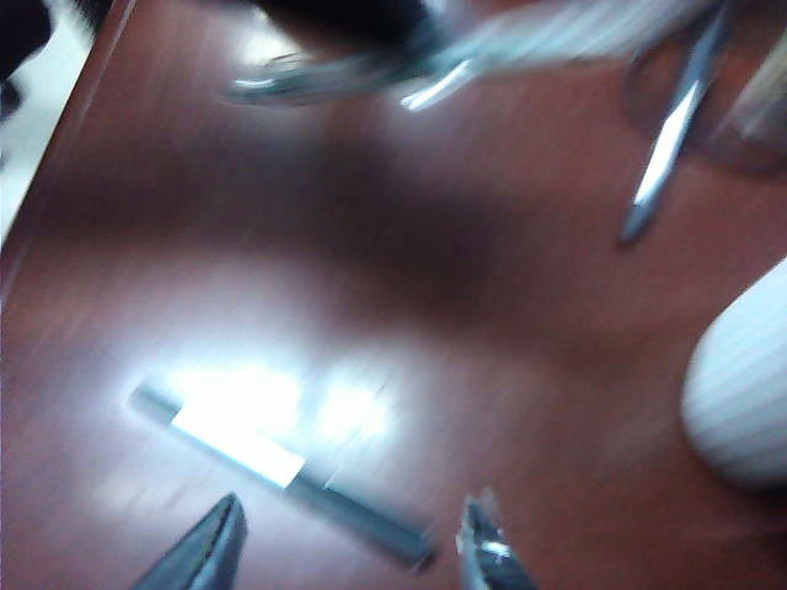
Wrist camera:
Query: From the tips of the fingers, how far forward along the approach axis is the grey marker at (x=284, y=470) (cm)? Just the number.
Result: 8.9
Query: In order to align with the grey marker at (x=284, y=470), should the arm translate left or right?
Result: left
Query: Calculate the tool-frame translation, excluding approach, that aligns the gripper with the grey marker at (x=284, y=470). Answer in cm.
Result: 3.9 left, then 9.3 down
